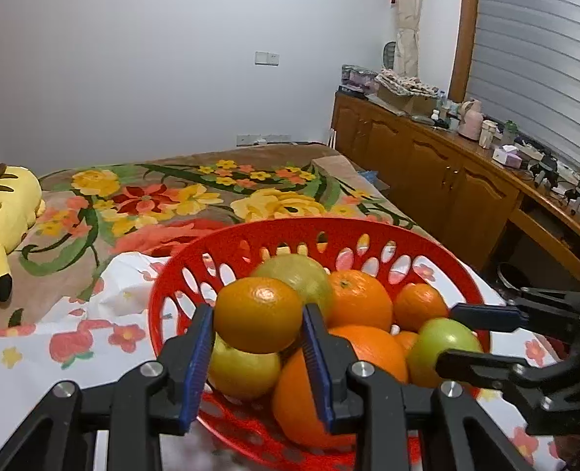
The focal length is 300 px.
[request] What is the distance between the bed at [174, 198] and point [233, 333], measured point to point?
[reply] ~95.8 cm
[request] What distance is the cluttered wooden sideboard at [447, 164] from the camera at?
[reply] ~140.3 cm
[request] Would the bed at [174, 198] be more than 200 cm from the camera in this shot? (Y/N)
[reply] N
